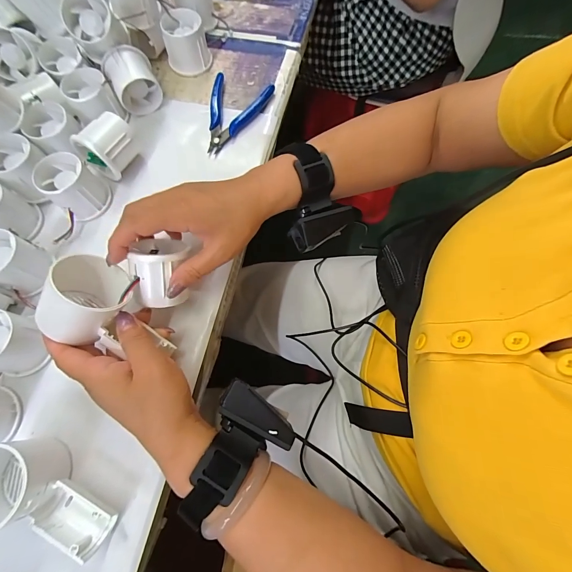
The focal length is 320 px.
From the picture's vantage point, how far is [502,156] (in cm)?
28.0

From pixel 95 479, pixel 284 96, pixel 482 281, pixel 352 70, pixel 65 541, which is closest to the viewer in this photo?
pixel 482 281

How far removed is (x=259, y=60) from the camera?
1.437 ft

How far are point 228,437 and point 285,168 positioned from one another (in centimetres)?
24.0

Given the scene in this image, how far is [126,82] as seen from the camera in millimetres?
362

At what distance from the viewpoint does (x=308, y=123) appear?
0.822 m

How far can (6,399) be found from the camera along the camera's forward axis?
291 millimetres

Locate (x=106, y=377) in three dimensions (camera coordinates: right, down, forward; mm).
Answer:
(-131, 67, 231)

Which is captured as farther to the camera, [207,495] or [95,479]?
[95,479]

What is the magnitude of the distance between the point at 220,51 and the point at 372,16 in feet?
1.222

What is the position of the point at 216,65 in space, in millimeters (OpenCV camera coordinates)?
(-96, -306, 439)

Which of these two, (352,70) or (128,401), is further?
(352,70)

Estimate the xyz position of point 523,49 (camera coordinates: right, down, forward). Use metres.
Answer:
(1.193, -1.187, 1.588)

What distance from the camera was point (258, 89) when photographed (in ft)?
1.367

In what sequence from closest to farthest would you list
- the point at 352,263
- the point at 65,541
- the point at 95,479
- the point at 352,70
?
the point at 65,541 → the point at 95,479 → the point at 352,263 → the point at 352,70

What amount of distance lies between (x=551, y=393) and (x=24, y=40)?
0.587 metres

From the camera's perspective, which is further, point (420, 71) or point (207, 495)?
point (420, 71)

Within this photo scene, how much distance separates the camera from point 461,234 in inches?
9.38

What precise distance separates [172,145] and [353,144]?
218 millimetres

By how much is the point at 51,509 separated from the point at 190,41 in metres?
0.513

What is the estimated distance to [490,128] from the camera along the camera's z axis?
26.7 centimetres

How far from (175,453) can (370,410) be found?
210 mm

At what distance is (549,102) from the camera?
0.689ft
